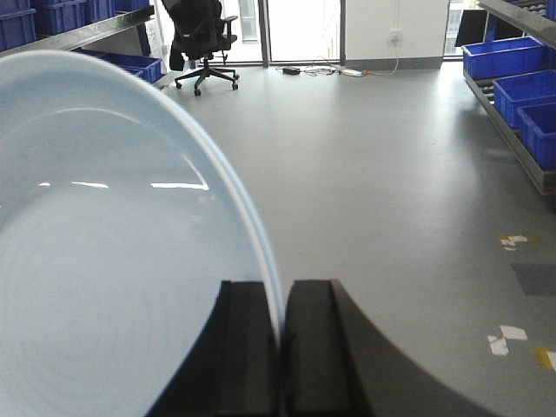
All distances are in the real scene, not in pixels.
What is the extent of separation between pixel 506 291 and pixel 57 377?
157.1 centimetres

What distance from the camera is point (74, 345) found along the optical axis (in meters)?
0.198

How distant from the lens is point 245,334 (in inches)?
3.50

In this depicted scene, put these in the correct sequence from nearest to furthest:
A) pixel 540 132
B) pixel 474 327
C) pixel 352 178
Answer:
1. pixel 474 327
2. pixel 540 132
3. pixel 352 178

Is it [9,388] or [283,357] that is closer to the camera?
[283,357]

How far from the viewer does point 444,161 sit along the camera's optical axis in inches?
92.99

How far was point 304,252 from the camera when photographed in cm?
174.5

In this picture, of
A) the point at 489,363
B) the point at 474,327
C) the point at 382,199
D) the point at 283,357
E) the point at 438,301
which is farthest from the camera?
the point at 382,199

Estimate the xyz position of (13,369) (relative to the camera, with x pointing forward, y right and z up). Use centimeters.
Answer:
(19.0, -11.6, -7.8)

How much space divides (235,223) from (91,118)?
7.7 cm

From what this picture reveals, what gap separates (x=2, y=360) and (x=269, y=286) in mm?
217

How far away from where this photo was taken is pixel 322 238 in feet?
5.968

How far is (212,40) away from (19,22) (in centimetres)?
190.0

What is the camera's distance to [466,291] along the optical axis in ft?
4.899

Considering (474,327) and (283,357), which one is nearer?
(283,357)

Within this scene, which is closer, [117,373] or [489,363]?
[117,373]

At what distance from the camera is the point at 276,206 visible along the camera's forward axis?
2075 mm

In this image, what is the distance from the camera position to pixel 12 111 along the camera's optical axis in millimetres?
171

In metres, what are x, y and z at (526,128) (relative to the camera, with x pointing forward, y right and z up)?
(1.948, 1.115, 0.295)

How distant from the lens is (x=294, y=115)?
3216 millimetres

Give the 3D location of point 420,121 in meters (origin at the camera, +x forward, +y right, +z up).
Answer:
(2.910, 0.955, 0.490)

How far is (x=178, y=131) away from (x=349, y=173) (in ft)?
7.272

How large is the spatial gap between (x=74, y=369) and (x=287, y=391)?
160 mm
